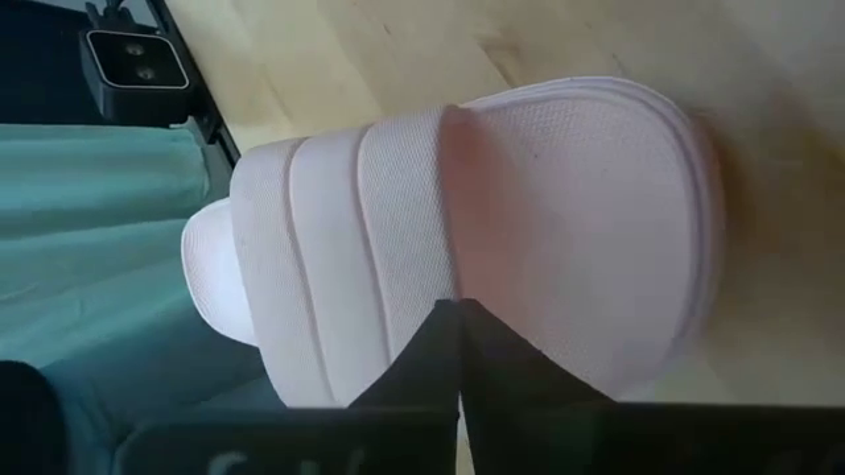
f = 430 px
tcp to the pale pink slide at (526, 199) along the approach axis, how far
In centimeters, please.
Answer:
1.8
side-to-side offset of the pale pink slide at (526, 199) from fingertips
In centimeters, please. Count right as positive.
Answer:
1.9
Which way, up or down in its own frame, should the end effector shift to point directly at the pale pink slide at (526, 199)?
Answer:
up
